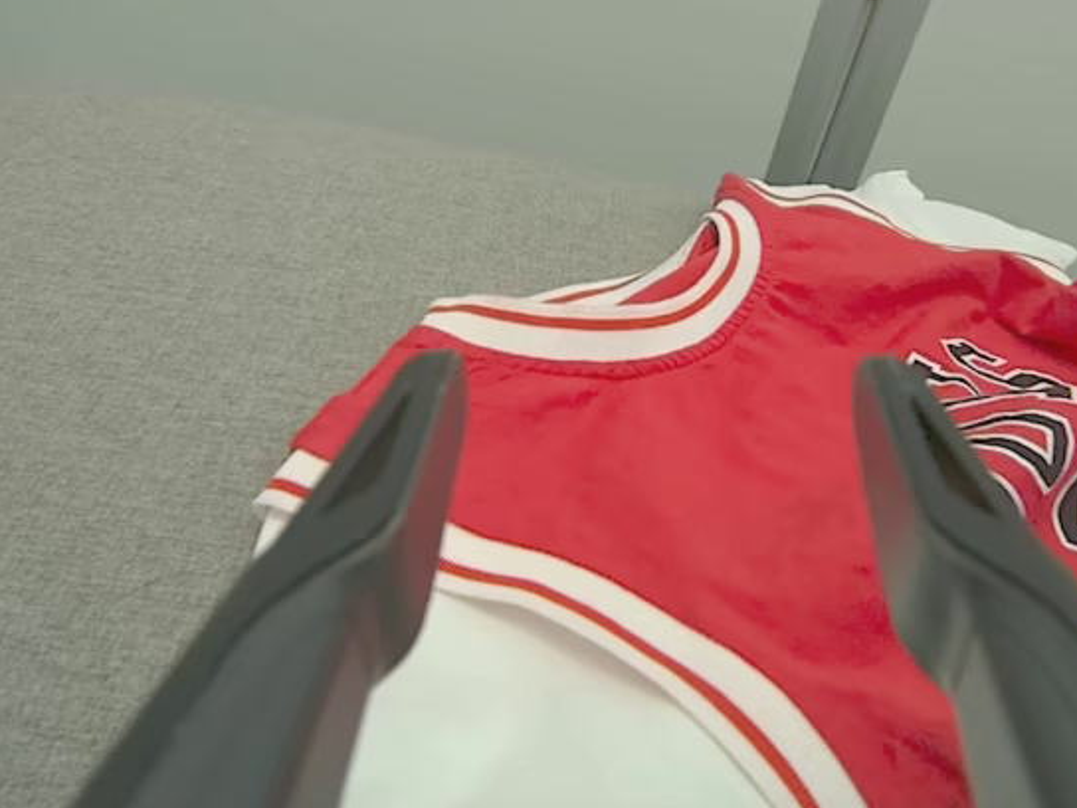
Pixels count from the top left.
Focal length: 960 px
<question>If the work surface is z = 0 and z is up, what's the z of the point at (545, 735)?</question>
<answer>1.9 centimeters</answer>
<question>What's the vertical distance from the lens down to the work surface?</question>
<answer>18.6 centimeters</answer>
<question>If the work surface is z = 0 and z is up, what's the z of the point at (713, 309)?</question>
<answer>2.1 centimeters</answer>
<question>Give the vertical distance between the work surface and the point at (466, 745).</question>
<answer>1.6 centimeters</answer>
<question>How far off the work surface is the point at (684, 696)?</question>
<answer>2.4 centimeters</answer>
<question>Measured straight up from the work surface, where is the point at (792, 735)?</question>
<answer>2.4 centimeters</answer>
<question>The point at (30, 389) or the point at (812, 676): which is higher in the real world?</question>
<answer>the point at (812, 676)</answer>
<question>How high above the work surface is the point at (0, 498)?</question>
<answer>0.0 centimeters</answer>
